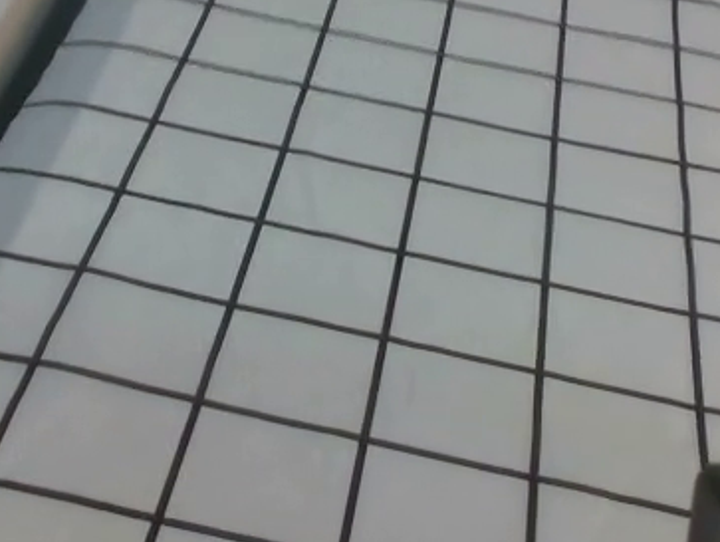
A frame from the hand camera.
- the spot at pixel (x=175, y=163) depth (from camera): 43 centimeters
- measured depth of the spot at pixel (x=340, y=191): 43 centimeters
- the spot at pixel (x=314, y=145) camera depth: 45 centimeters
- the spot at pixel (x=78, y=459) z-depth: 34 centimeters
